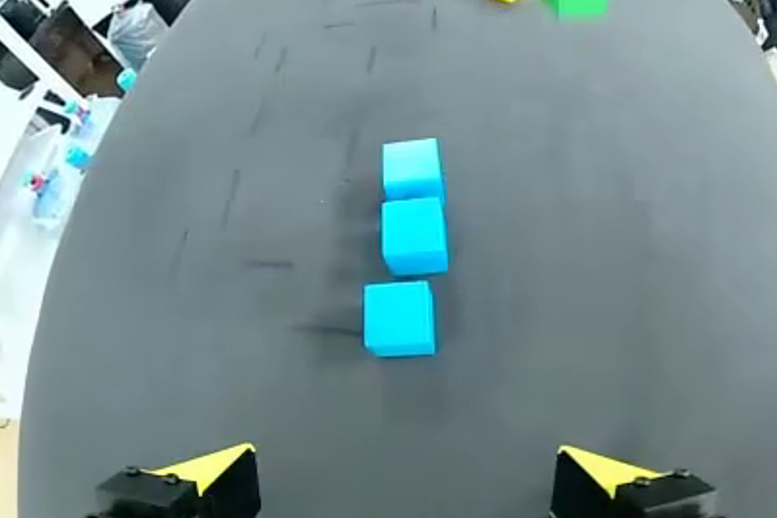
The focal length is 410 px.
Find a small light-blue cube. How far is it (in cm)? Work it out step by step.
Position in the image: (409, 162)
Edges: (382, 169), (441, 169)
Size in the image = 441 - 382 = 59 px
Actual size ~ 3.1 cm
Depth = focal length * actual size / size in the image = 410 * 3.1 / 59 = 21.5 cm
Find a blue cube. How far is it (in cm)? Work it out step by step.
Position in the image: (396, 308)
Edges: (365, 320), (433, 320)
Size in the image = 433 - 365 = 68 px
Actual size ~ 3.1 cm
Depth = focal length * actual size / size in the image = 410 * 3.1 / 68 = 18.7 cm
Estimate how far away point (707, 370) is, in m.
0.182
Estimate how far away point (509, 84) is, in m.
0.254
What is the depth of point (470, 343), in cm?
20.9
